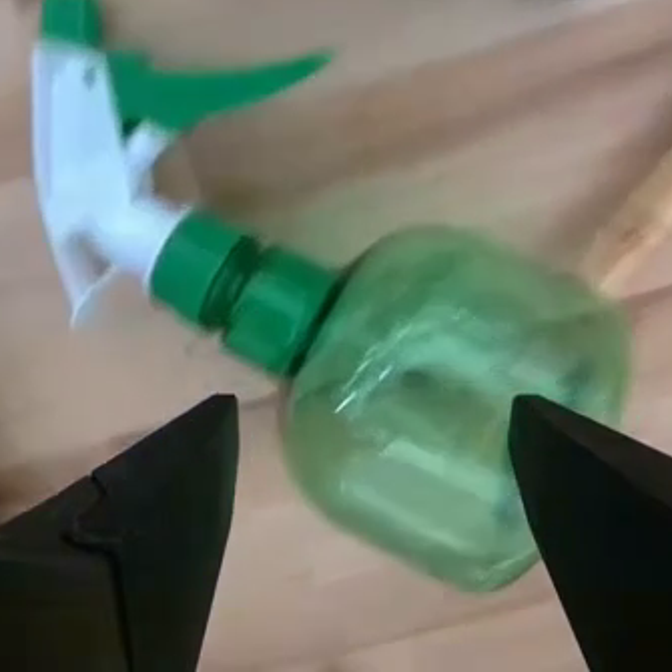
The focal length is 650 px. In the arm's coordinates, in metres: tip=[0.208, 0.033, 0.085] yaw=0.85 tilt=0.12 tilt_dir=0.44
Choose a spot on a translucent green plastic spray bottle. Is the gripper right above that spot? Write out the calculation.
Translucent green plastic spray bottle: pixel (406, 340)
Spot straight below the gripper: (340, 319)
Error right in the image ≈ 0.014 m
Error up in the image ≈ -0.004 m
Image right, in the arm's axes = (cos(yaw), sin(yaw)) = (cos(0.85), sin(0.85)) = (0.660, 0.751)
Image up, in the arm's axes = (-sin(yaw), cos(yaw)) = (-0.751, 0.660)
Move = error right · image right + error up · image up = 0.014 · (0.660, 0.751) + (-0.004) · (-0.751, 0.660) = (0.012, 0.008) m
New position = tip + move = (0.208, 0.033) + (0.012, 0.008) = (0.220, 0.041) m
Distance to move = √(0.012² + 0.008²) = 0.014 m
Lined up (within 0.02 m)? 0.014 < 0.02, so yes
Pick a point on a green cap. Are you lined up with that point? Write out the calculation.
Green cap: pixel (241, 287)
Spot straight below the gripper: (340, 319)
Error right in the image ≈ -0.023 m
Error up in the image ≈ 0.002 m
Image right, in the arm's axes = (cos(yaw), sin(yaw)) = (cos(0.85), sin(0.85)) = (0.660, 0.751)
Image up, in the arm's axes = (-sin(yaw), cos(yaw)) = (-0.751, 0.660)
Move = error right · image right + error up · image up = -0.023 · (0.660, 0.751) + 0.002 · (-0.751, 0.660) = (-0.017, -0.016) m
New position = tip + move = (0.208, 0.033) + (-0.017, -0.016) = (0.191, 0.017) m
Distance to move = √((-0.017)² + (-0.016)²) = 0.023 m
Lined up (within 0.02 m)? 0.023 ≥ 0.02, so no
